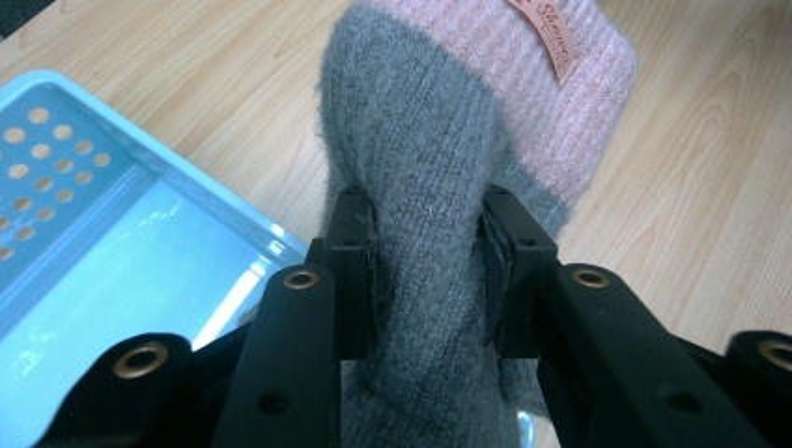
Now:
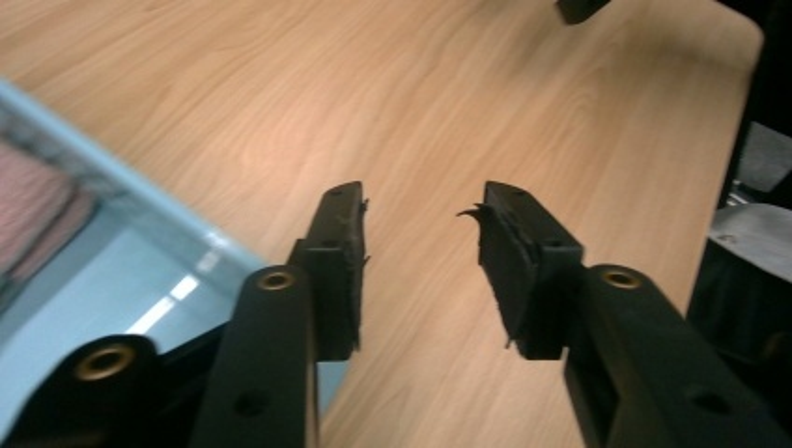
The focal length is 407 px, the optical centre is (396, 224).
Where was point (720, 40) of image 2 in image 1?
out of view
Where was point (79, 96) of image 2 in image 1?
[233, 150]
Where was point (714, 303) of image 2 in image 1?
out of view
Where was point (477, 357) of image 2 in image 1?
hidden
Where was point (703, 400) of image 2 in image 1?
on the gripper
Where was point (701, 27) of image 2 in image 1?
out of view
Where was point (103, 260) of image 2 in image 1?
hidden
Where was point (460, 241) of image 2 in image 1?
hidden
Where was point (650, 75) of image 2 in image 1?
out of view
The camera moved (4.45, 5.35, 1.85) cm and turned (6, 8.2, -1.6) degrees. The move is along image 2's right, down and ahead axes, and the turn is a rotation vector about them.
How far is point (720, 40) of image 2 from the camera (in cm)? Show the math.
Match in image 1: out of view, so can't triangulate
Estimated depth ≈ 38.1 cm
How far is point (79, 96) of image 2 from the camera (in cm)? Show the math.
Match in image 1: (233, 150)
Lens distortion: small
Without the rotation = (233, 150) rotated by (-6, -8.2, 1.6) degrees = (166, 184)
Shift in y = 184 - 96 = 88 px
Pixels from centre = 184 - 224 = -40 px
Depth = (focal length · move down - pixels from centre · move ahead) / shift = (407 · 5.35 - (-40) · 1.85) / 88 = (2177.45 - (-74)) / 88 = 2251.45 / 88 = 25.6 cm
